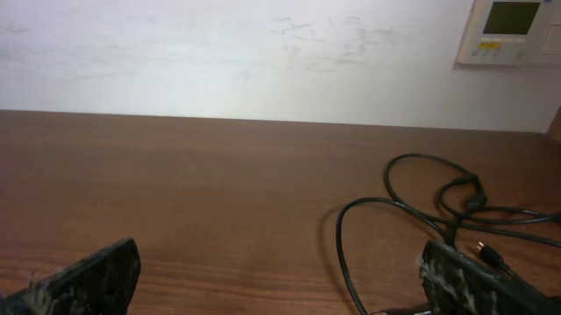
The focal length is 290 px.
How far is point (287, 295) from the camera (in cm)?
26.9
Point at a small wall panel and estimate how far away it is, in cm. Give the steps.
Location: (513, 31)
Opposite edges: (465, 32), (543, 32)
Apparent size = 543 - 465 = 78 px
True size ≈ 14.1 cm
Depth = focal length * true size / apparent size = 290 * 14.1 / 78 = 52.4 cm
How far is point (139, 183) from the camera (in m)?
0.421
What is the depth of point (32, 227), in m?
0.337
